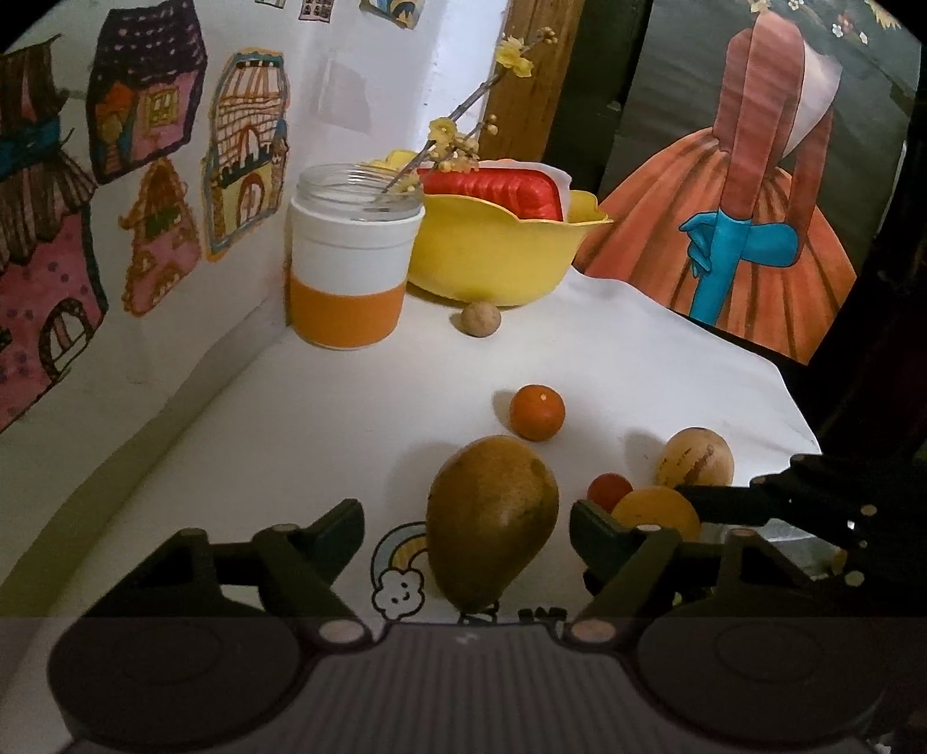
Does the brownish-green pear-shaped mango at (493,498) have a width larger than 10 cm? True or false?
False.
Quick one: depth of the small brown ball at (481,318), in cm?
30.9 cm.
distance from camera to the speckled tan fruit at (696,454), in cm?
21.1 cm.
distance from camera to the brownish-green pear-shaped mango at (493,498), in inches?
5.8 in.
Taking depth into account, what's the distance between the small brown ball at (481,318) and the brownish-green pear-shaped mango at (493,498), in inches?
7.4 in.
